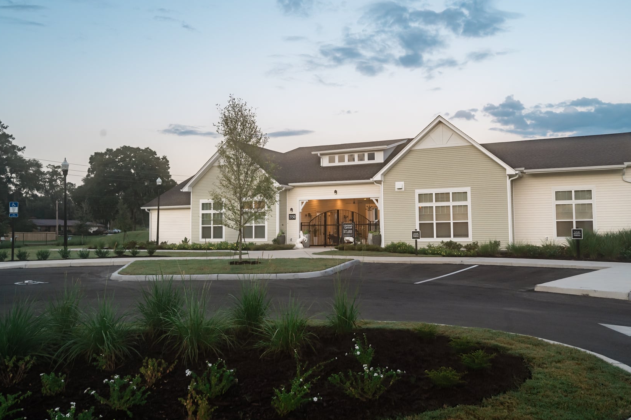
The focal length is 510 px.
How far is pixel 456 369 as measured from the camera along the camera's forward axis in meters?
5.26

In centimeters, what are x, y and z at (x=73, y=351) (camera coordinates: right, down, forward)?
(-249, 146, 543)

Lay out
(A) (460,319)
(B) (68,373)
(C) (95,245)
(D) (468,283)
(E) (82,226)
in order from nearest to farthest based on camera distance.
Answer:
1. (B) (68,373)
2. (A) (460,319)
3. (D) (468,283)
4. (C) (95,245)
5. (E) (82,226)

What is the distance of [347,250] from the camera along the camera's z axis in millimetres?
24831

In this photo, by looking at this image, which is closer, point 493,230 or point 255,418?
point 255,418

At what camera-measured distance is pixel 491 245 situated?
2170cm

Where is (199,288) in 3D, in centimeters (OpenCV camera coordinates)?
(-291, 197, 1305)

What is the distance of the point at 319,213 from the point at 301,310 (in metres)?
24.8

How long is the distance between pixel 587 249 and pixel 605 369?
53.0 feet

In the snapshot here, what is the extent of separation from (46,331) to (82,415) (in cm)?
213

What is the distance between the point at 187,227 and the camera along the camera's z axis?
34.0m

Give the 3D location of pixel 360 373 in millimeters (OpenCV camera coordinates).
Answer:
(443, 1575, 4918)

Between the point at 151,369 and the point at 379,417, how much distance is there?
87.0 inches

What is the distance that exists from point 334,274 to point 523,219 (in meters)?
11.5

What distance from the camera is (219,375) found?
15.8 ft

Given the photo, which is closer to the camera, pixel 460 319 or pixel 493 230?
pixel 460 319

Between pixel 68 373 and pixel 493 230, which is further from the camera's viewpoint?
pixel 493 230

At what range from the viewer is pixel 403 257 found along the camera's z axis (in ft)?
69.9

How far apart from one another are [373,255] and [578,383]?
687 inches

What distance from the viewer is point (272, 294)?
1218 centimetres

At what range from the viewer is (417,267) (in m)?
18.5

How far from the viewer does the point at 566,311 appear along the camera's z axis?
32.2 ft

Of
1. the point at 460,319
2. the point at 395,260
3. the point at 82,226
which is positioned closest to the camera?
the point at 460,319
